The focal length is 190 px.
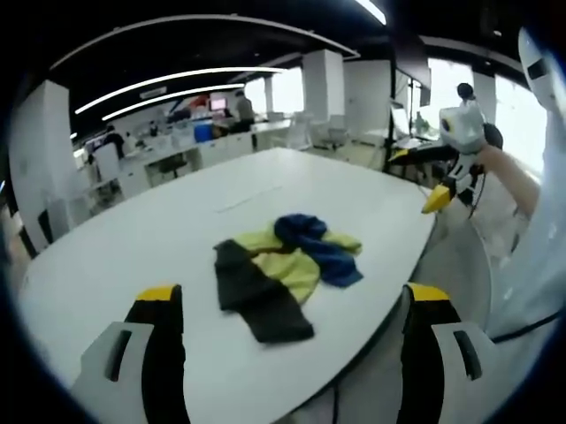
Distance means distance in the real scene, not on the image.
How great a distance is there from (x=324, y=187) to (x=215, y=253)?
1.579ft

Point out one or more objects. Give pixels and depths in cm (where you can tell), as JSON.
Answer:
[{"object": "garment", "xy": [282, 270], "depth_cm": 37.1}, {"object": "large white table", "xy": [114, 248]}]

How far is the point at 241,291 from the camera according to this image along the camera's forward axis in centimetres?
32.2

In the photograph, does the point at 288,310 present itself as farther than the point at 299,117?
No

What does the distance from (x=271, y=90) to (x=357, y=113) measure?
296.9 cm

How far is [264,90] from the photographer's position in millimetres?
5423

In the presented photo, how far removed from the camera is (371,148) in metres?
4.397

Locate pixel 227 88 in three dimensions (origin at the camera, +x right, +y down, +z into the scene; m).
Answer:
(-2.279, -4.300, 5.549)

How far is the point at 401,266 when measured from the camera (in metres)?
0.360

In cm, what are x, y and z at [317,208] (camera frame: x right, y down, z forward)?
(8.5, 0.5, 60.4)

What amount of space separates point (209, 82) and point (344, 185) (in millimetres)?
6665

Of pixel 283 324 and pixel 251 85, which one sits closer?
pixel 283 324

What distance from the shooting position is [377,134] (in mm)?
2092

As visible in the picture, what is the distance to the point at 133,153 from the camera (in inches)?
128.73

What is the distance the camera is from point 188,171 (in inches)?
113.89

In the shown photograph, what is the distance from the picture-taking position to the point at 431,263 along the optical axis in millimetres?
347

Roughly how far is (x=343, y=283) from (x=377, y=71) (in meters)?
5.176
